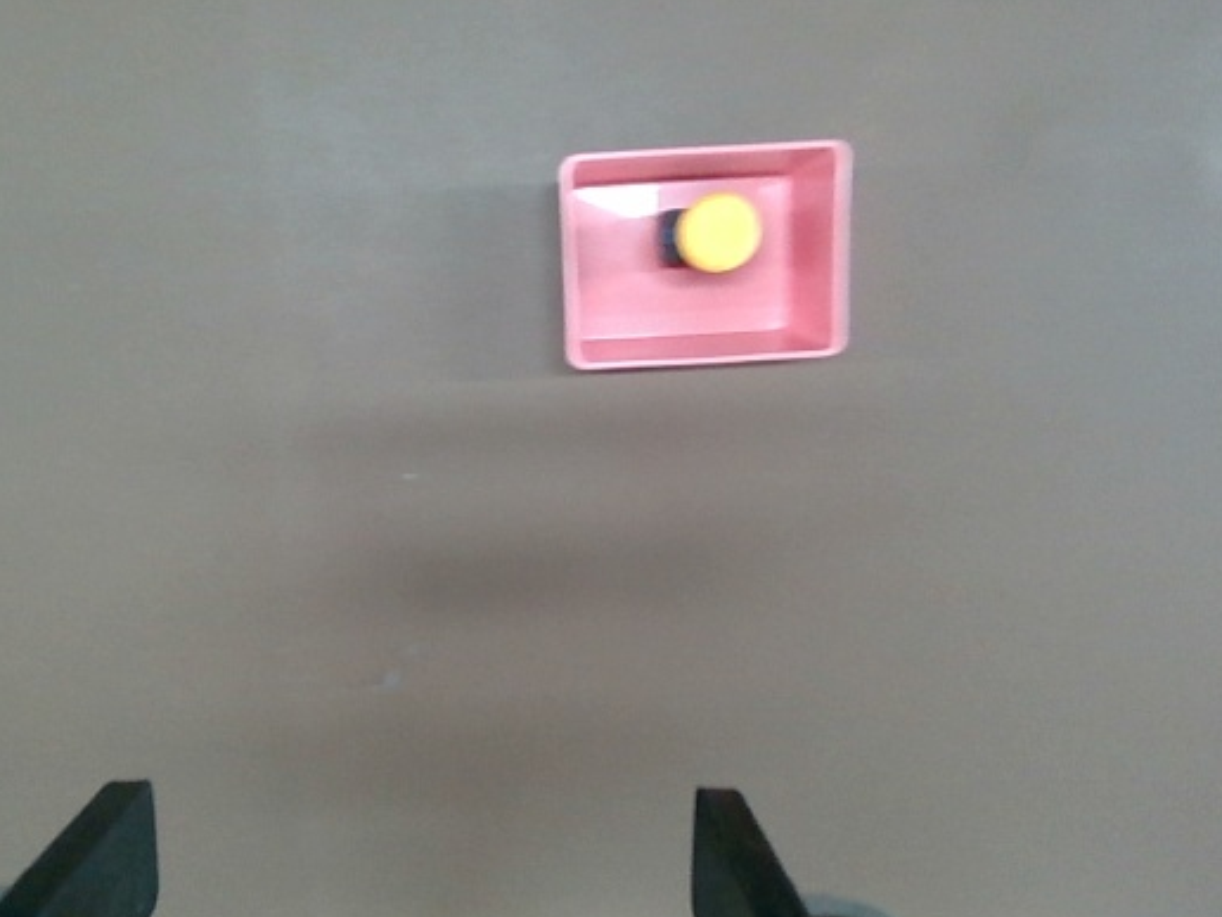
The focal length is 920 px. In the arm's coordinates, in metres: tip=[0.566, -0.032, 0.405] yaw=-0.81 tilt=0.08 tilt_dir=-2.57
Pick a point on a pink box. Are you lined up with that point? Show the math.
Pink box: pixel (638, 313)
Where the gripper would land: (478, 449)
Gap right in the image: about 0.095 m
Gap up in the image: about 0.081 m
Image right, in the arm's axes = (cos(yaw), sin(yaw)) = (cos(-0.81), sin(-0.81)) = (0.689, -0.724)
Image up, in the arm's axes = (-sin(yaw), cos(yaw)) = (0.724, 0.689)
Move = gap right * image right + gap up * image up = 0.095 * (0.689, -0.724) + 0.081 * (0.724, 0.689) = (0.124, -0.013) m
New position = tip + move = (0.566, -0.032) + (0.124, -0.013) = (0.690, -0.045) m
Length of the move = sqrt(0.124^2 + (-0.013)^2) = 0.125 m
Lined up (within 0.02 m)? 0.125 >= 0.02, so no
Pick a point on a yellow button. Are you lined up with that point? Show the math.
Yellow button: pixel (716, 238)
Where the gripper would land: (478, 449)
Gap right in the image: about 0.122 m
Gap up in the image: about 0.119 m
Image right, in the arm's axes = (cos(yaw), sin(yaw)) = (cos(-0.81), sin(-0.81)) = (0.689, -0.724)
Image up, in the arm's axes = (-sin(yaw), cos(yaw)) = (0.724, 0.689)
Move = gap right * image right + gap up * image up = 0.122 * (0.689, -0.724) + 0.119 * (0.724, 0.689) = (0.170, -0.006) m
New position = tip + move = (0.566, -0.032) + (0.170, -0.006) = (0.736, -0.038) m
Length of the move = sqrt(0.170^2 + (-0.006)^2) = 0.170 m
Lined up (within 0.02 m)? 0.170 >= 0.02, so no
